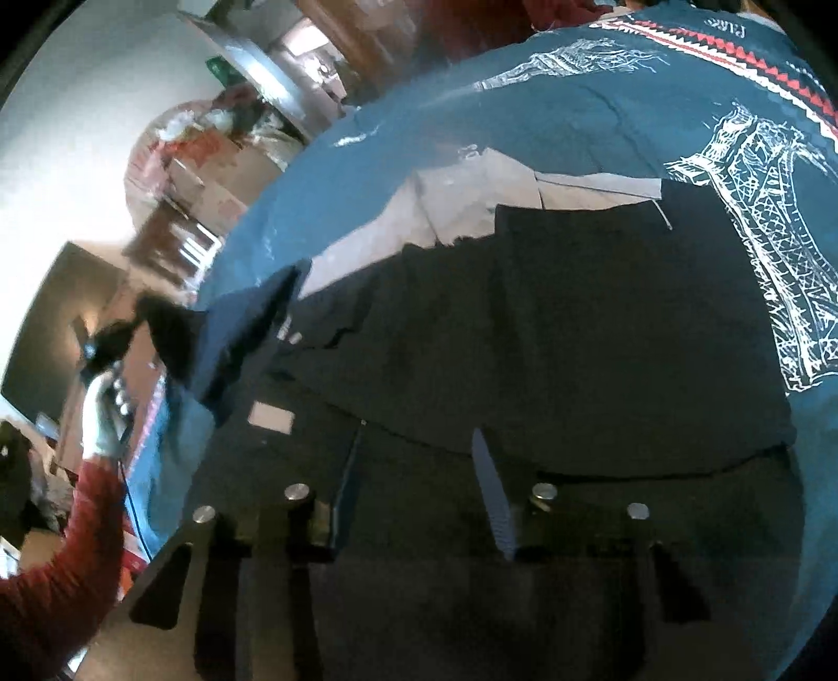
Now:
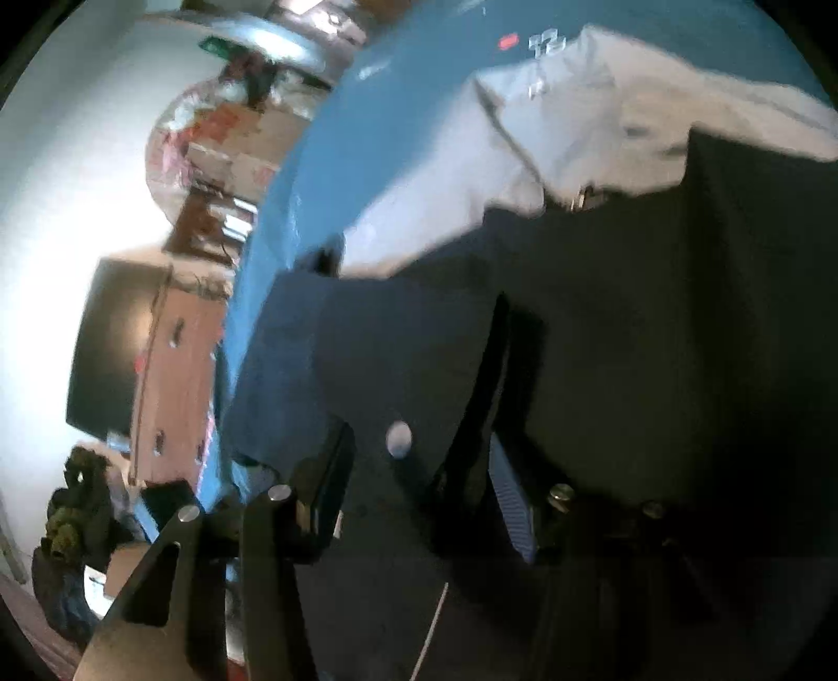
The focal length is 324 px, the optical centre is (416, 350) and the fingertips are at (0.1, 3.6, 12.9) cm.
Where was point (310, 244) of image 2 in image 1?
[283, 265]
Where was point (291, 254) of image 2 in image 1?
[263, 271]
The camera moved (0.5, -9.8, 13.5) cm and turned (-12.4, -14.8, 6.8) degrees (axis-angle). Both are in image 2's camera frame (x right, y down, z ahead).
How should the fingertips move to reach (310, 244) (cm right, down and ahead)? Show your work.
Same point in image 1: (283, 265)
Lens distortion: too large to triangulate
Estimated depth ≈ 27.3 cm
Right of the camera ≈ -9.6 cm
Down from the camera ≈ -9.7 cm
From the fingertips = (right, down, depth) - fingertips = (-9.6, -9.7, 27.3) - (0.1, 3.6, 12.9) = (-9.7, -13.3, 14.4) cm
Between the fingers? no
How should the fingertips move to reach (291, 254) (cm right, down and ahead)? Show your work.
Same point in image 1: (263, 271)
Lens distortion: too large to triangulate
Estimated depth ≈ 30.5 cm
Right of the camera ≈ -12.8 cm
Down from the camera ≈ -9.9 cm
From the fingertips = (right, down, depth) - fingertips = (-12.8, -9.9, 30.5) - (0.1, 3.6, 12.9) = (-12.9, -13.5, 17.6) cm
Between the fingers? no
